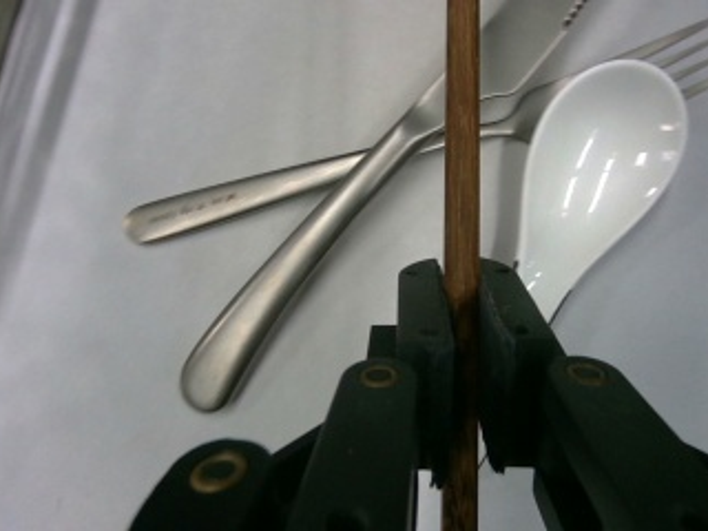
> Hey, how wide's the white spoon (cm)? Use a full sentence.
The white spoon has a width of 4.0 centimeters.
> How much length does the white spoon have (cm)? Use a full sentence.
The estimated length of the white spoon is 6.4 centimeters.
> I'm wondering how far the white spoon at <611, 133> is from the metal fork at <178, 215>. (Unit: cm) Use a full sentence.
A straight line from the metal fork at <178, 215> to the white spoon at <611, 133> would be 13.8 centimeters long.
